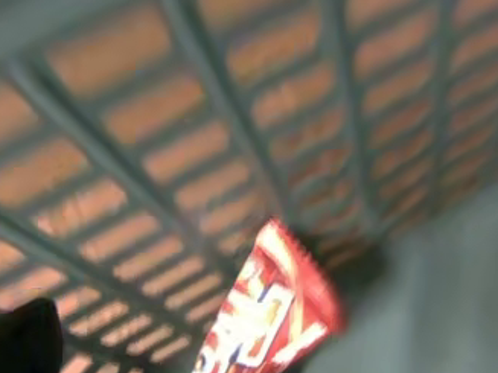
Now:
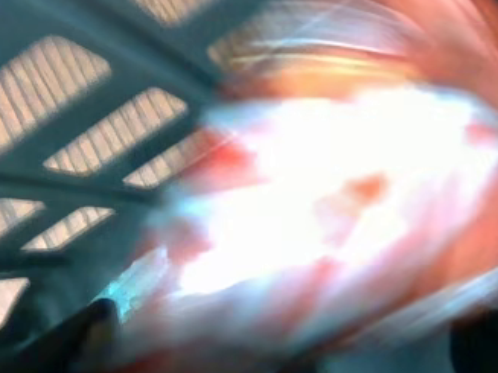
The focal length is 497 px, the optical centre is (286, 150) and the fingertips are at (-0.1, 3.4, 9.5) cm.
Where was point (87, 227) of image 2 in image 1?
[176, 350]
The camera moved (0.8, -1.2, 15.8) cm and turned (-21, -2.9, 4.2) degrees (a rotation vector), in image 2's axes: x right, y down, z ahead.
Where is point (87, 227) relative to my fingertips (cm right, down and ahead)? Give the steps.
Match in image 1: (176, 350)
Lens distortion: small
Without the rotation = (176, 350) rotated by (21, 2.9, -4.2) degrees = (217, 163)
Shift in x = 217 - 87 = 130 px
Pixels from centre = 217 - 286 = -69 px
Depth = (focal length * move right - pixels from centre * move ahead) / shift = (497 * 0.8 - (-69) * 15.8) / 130 = (397.6 - (-1090.2)) / 130 = 1487.8 / 130 = 11.4 cm
Right of the camera = (x - centre x) * depth / focal length = (87 - 286) * 11.4 / 497 = -4.6 cm
Down from the camera = (y - centre y) * depth / focal length = (227 - 150) * 11.4 / 497 = 1.8 cm
From the fingertips = (right, down, depth) - fingertips = (-4.6, 1.8, 11.4) - (-0.1, 3.4, 9.5) = (-4.5, -1.6, 1.9) cm
Between the fingers? no
